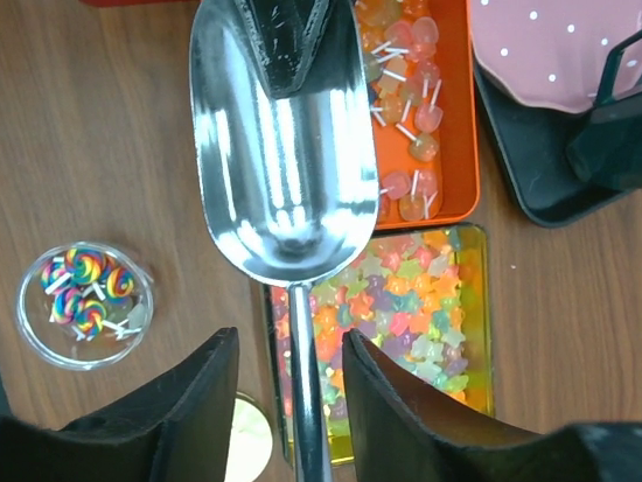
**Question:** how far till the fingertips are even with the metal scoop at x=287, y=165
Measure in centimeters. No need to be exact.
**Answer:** 5 centimeters

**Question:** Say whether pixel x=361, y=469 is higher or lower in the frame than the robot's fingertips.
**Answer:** Lower

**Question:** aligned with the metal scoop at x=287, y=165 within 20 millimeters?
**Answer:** Nope

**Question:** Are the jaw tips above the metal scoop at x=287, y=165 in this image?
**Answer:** Nope

